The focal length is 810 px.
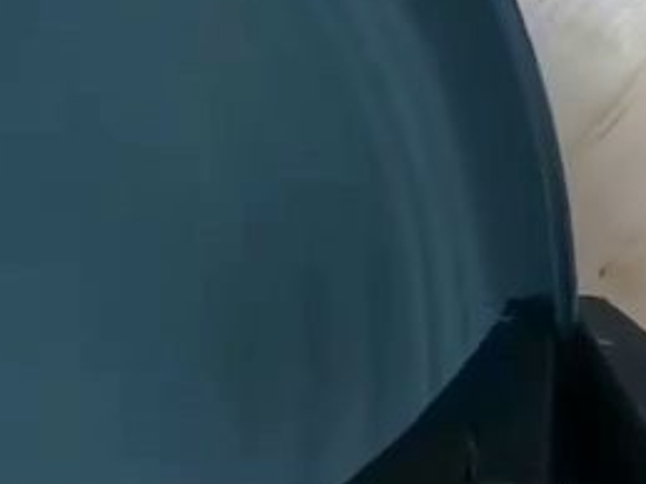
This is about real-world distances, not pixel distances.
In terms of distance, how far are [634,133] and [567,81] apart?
0.56 inches

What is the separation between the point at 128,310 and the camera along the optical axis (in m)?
0.147

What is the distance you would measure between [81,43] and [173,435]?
0.068 m

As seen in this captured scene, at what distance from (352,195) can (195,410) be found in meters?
0.046

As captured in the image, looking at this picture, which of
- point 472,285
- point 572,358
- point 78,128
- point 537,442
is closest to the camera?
point 537,442

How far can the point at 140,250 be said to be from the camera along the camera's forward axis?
0.145 metres

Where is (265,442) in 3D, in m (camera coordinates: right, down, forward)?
(-0.009, 0.034, 0.142)

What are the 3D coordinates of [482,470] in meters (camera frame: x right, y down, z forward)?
(0.012, 0.017, 0.062)

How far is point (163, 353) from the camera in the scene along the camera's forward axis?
5.74 inches

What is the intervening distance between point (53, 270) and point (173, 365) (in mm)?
26

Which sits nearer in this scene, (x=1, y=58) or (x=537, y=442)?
(x=537, y=442)

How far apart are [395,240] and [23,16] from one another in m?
0.073

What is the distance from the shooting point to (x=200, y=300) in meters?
0.143

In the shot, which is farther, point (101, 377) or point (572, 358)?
point (101, 377)

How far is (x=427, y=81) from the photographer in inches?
4.92

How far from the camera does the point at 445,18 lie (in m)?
0.122

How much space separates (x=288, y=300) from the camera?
0.138 m

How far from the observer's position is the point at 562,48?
128mm

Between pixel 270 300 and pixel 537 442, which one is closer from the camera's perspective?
pixel 537 442

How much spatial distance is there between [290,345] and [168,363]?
0.071 feet

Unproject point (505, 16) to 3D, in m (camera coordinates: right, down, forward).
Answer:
(0.028, -0.035, 0.120)

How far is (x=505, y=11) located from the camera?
0.120m

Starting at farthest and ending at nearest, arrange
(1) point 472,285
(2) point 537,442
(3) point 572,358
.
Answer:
(1) point 472,285, (3) point 572,358, (2) point 537,442
